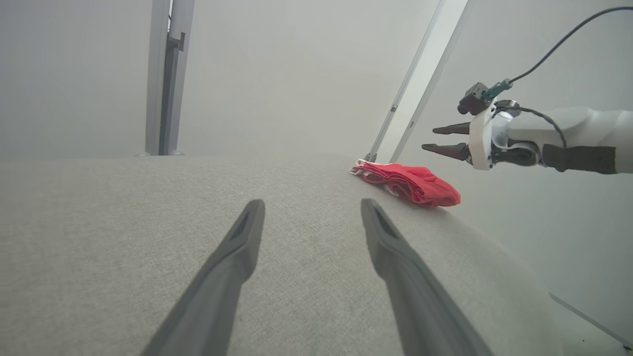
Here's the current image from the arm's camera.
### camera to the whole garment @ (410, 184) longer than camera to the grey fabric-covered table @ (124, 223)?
yes

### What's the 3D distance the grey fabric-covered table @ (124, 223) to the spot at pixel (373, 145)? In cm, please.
113.8

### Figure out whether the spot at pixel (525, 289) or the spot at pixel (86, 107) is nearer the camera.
spot at pixel (525, 289)

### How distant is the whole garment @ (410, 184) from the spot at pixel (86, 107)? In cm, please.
57.8

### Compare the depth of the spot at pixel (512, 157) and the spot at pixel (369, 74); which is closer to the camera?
spot at pixel (512, 157)

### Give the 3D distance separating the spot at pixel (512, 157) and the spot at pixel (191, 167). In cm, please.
46.2

